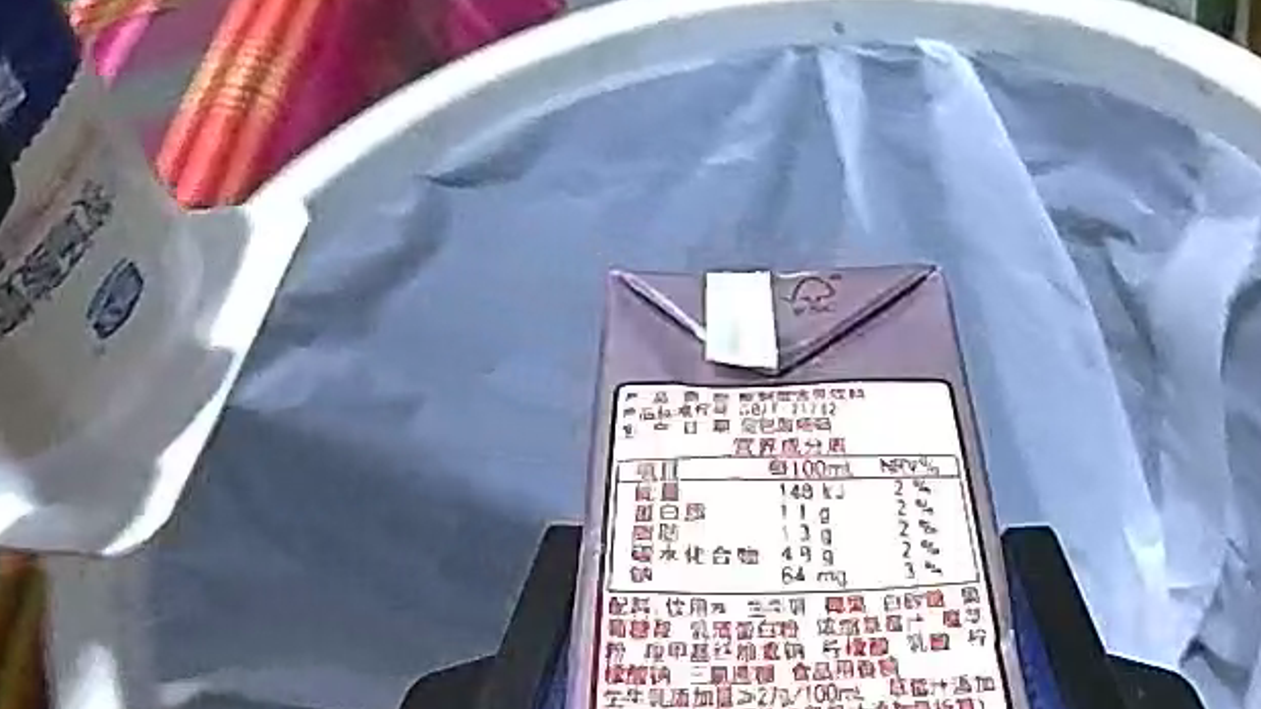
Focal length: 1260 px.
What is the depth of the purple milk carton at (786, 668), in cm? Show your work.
True size ≈ 3.6 cm
Edge pixels: (568, 674), (1019, 663)
Size in pixels = √((1019 − 568)² + (674 − 663)²) = 451 px
Distance from the camera = focal length × true size ÷ size in pixels = 1260 × 3.6 ÷ 451 = 10.1 cm
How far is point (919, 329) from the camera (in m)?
0.125
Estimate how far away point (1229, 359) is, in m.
0.245
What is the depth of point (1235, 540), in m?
0.260
